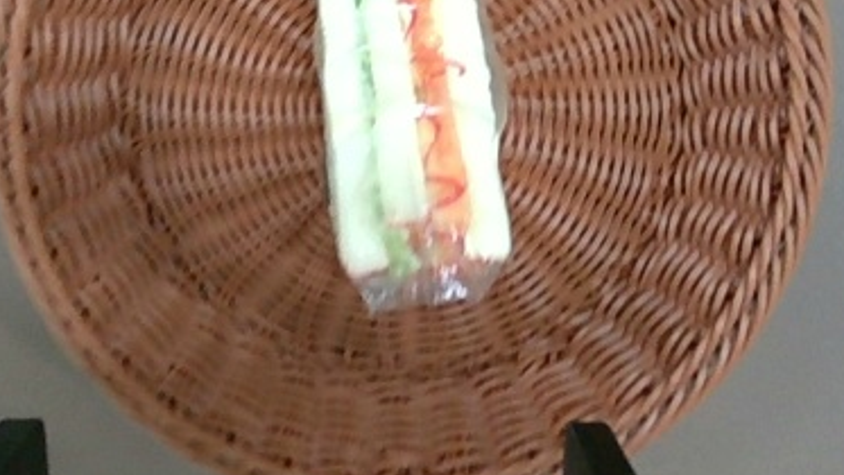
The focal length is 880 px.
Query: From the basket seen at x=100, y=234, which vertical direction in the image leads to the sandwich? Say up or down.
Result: up
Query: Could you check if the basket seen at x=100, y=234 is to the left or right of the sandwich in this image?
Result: left
